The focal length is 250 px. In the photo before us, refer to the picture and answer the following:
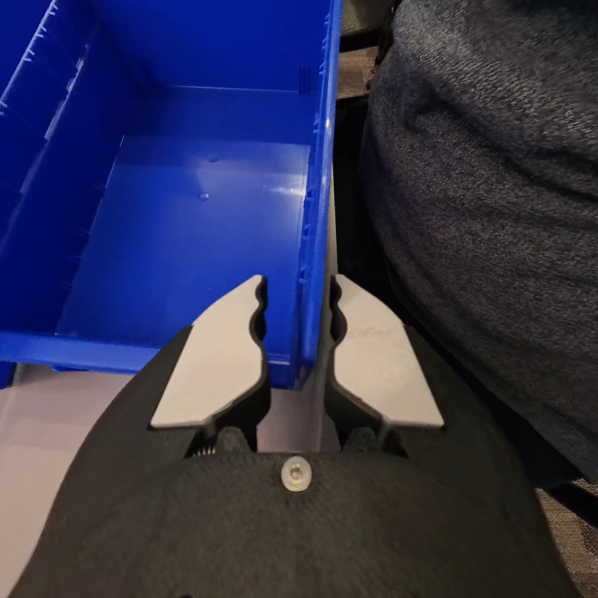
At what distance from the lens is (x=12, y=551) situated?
16.1cm

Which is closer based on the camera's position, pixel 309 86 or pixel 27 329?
pixel 27 329

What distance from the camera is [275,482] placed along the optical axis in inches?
1.87

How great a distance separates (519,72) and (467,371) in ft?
0.641

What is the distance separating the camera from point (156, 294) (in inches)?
7.98

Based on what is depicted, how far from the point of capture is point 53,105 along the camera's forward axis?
0.182m

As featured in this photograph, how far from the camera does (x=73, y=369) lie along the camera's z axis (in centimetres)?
15.4

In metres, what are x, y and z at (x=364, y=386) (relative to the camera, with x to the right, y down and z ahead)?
(0.018, 0.025, 0.070)

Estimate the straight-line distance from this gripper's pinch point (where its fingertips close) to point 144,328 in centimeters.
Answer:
13.6

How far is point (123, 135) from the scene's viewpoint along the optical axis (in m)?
0.243

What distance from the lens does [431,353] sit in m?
0.081

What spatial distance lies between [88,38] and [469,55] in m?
0.282

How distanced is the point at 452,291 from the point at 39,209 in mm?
298

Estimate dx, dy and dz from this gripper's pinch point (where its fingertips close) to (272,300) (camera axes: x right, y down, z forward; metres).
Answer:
(-0.021, 0.011, 0.058)

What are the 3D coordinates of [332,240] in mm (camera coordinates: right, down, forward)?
(28, -49, 213)

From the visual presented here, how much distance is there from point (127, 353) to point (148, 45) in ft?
0.899

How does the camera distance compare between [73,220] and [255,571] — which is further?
[73,220]

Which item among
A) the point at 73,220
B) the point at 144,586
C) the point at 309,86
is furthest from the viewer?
the point at 309,86

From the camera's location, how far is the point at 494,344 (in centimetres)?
17.1

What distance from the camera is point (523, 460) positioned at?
205 mm

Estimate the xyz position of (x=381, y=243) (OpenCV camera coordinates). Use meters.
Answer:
(0.074, -0.050, 0.224)

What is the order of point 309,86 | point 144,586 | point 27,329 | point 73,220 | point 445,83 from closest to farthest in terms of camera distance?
point 144,586 < point 445,83 < point 27,329 < point 73,220 < point 309,86

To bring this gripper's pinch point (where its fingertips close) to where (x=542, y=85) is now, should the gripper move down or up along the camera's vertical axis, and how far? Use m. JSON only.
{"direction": "up", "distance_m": 0.083}

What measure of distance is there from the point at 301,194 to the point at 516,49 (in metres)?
0.148

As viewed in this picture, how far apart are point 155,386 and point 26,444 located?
0.203m

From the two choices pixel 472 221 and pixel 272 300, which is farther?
pixel 272 300

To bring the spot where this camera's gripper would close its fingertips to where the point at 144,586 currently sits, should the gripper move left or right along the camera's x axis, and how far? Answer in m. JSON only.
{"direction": "left", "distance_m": 0.023}
